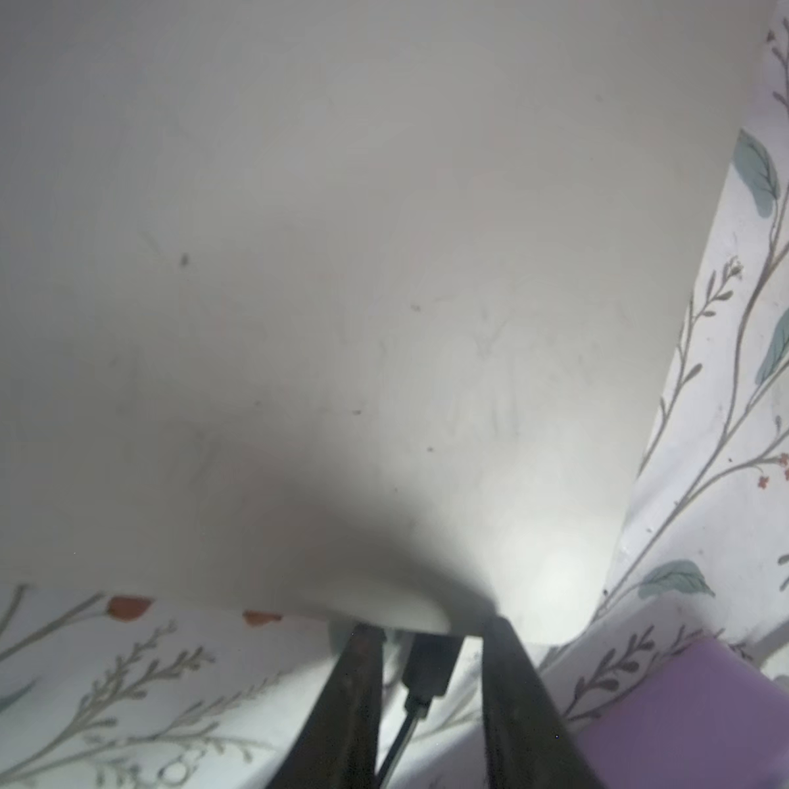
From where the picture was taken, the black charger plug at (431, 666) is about 3.7 inches away.
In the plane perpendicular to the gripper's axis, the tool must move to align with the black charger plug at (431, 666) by 0.1 inches to the left and 0.1 inches down.
